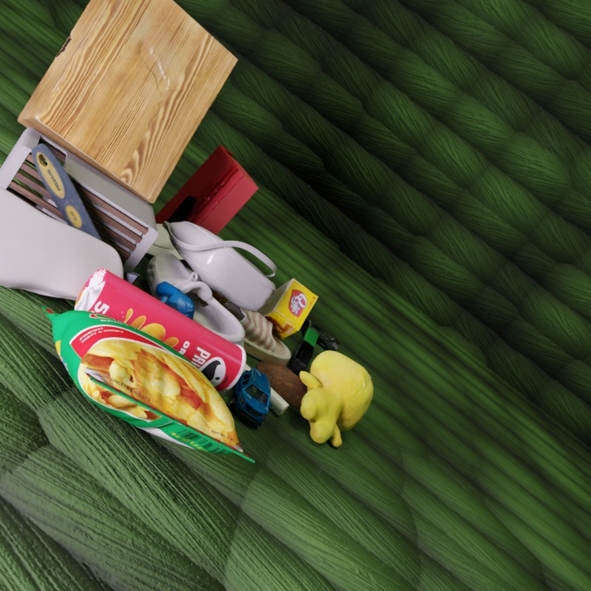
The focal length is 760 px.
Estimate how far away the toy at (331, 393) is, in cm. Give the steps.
Edges: (336, 351), (336, 447)
Physical size ≈ 15.4 cm
Size in the image = 447 - 351 = 96 px
Distance from the camera = focal length * physical size / size in the image = 760 * 15.4 / 96 = 121.9 cm
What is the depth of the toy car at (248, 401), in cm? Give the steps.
Edges: (252, 368), (252, 428)
Physical size ≈ 8.6 cm
Size in the image = 428 - 368 = 60 px
Distance from the camera = focal length * physical size / size in the image = 760 * 8.6 / 60 = 108.9 cm
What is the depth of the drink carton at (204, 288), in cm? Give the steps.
Edges: (176, 266), (227, 300)
Physical size ≈ 11.5 cm
Size in the image = sqrt((227 - 176)^2 + (300 - 266)^2) = 61 px
Distance from the camera = focal length * physical size / size in the image = 760 * 11.5 / 61 = 143.3 cm
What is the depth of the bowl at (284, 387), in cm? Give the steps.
Edges: (258, 363), (300, 404)
Physical size ≈ 9.8 cm
Size in the image = sqrt((300 - 258)^2 + (404 - 363)^2) = 59 px
Distance from the camera = focal length * physical size / size in the image = 760 * 9.8 / 59 = 126.2 cm
